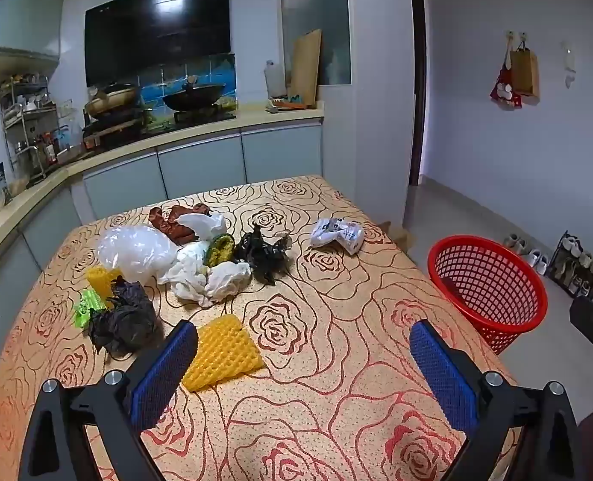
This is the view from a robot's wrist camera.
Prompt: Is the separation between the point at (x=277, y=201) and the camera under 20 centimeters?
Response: No.

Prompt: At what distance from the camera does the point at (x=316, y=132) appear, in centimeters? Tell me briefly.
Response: From the lens, the point at (x=316, y=132) is about 115.0 centimeters away.

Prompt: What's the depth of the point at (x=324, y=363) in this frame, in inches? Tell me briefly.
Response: In this image, the depth of the point at (x=324, y=363) is roughly 8.4 inches.

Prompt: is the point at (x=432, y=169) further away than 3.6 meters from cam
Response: No.

